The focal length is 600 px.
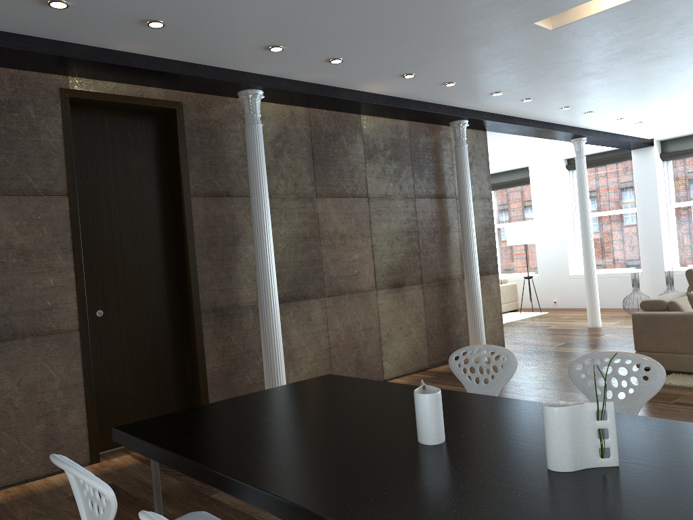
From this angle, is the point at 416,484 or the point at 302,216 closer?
the point at 416,484

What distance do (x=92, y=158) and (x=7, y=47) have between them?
1.12 metres

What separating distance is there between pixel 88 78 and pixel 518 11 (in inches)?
127

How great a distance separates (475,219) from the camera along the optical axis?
25.4 ft

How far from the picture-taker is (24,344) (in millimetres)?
4206

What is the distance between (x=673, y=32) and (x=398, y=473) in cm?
485

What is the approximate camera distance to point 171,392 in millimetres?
5144

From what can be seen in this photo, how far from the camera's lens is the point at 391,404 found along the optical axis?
251 cm

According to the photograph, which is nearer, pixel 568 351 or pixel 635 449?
pixel 635 449

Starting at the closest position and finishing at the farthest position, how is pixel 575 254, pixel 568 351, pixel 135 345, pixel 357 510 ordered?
pixel 357 510
pixel 135 345
pixel 568 351
pixel 575 254

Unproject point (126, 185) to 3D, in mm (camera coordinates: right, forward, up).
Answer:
(-1830, 4987, 616)

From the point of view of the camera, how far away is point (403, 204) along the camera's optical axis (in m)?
6.85

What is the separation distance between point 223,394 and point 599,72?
15.7ft

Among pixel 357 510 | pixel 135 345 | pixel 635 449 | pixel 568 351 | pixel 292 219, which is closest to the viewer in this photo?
pixel 357 510

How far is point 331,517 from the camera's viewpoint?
1454mm

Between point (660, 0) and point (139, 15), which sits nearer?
point (139, 15)

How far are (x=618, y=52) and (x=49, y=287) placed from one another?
5137 millimetres

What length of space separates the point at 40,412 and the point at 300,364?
230 centimetres

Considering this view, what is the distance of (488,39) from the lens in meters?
4.76

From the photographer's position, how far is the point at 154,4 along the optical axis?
3.64 metres

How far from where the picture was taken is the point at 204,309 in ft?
16.8

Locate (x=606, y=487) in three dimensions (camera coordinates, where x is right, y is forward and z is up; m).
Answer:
(0.65, 1.49, -0.57)

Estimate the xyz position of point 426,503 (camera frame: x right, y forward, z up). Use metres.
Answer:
(0.20, 1.49, -0.60)
